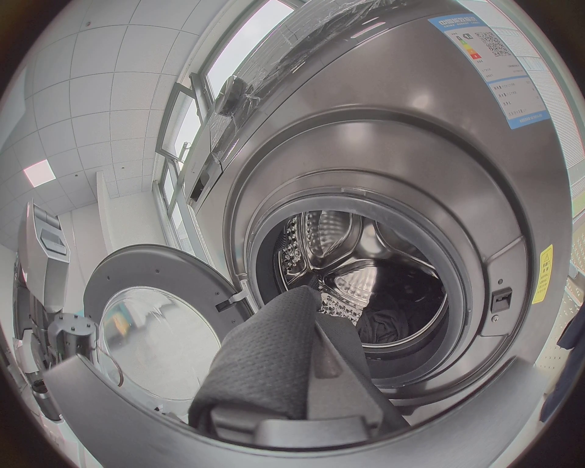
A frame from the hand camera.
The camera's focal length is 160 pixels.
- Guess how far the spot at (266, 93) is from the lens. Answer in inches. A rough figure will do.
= 5
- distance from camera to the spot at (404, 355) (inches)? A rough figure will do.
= 7
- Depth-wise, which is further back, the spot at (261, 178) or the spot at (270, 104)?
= spot at (261, 178)
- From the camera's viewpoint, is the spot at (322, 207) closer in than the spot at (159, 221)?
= Yep
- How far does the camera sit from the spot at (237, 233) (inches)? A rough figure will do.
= 11
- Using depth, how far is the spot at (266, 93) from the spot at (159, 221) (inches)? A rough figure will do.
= 156
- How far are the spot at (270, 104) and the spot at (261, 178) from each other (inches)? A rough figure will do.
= 4
